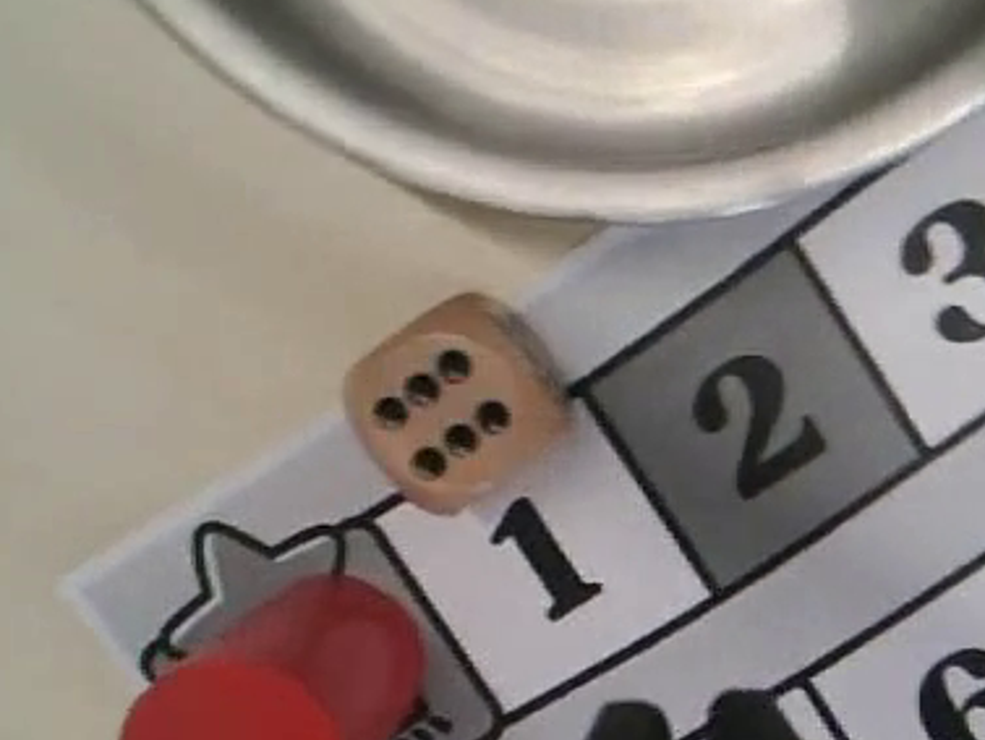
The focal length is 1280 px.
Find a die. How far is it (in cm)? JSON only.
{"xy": [455, 401], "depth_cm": 20.3}
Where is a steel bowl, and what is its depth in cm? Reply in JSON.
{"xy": [576, 66], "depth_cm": 22.0}
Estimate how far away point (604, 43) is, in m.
0.220
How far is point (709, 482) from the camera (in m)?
0.234
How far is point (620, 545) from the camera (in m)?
0.237
